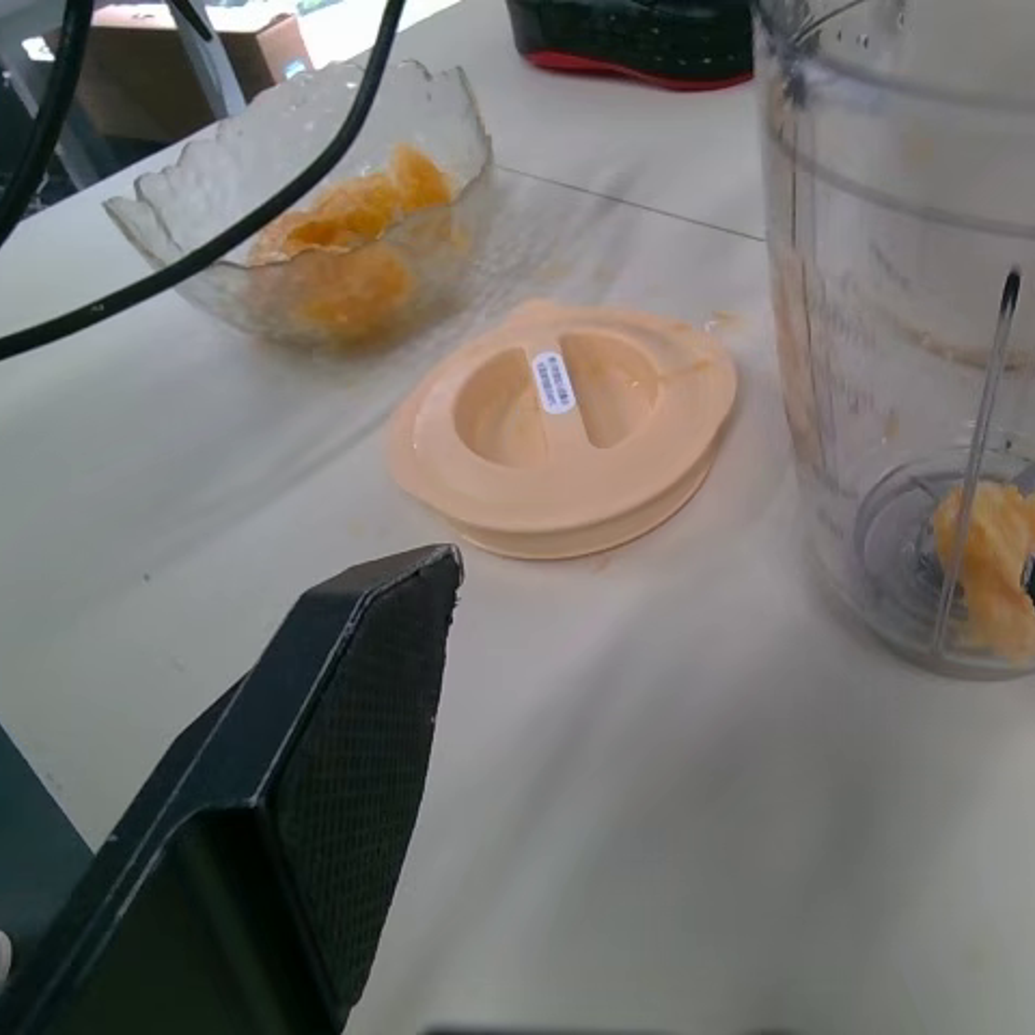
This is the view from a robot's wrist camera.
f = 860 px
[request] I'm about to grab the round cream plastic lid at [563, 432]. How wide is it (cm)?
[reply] Approximately 13 centimeters.
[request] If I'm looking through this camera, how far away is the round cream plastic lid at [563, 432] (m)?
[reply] Maybe 0.31 meters.
